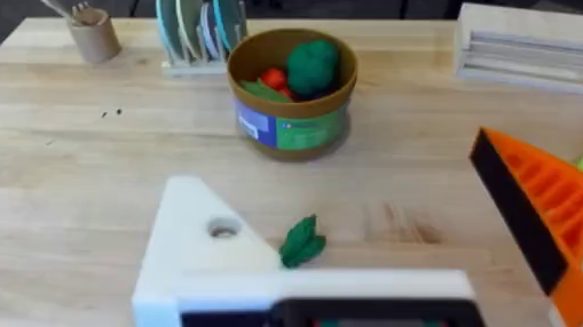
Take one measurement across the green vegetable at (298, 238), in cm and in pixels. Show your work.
True span ~ 3.2 cm
Edge pixels: (293, 228), (309, 259)
Span in pixels = sqrt((309 - 293)**2 + (259 - 228)**2) = 35 px
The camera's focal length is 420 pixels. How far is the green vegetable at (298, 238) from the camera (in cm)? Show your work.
Distance = focal length * true span / span in pixels = 420 * 3.2 / 35 = 38.4 cm
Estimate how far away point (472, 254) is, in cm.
38.7
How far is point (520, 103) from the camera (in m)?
0.527
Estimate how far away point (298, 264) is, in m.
0.382
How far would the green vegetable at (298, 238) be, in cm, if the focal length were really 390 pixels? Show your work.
Distance = focal length * true span / span in pixels = 390 * 3.2 / 35 = 35.7 cm
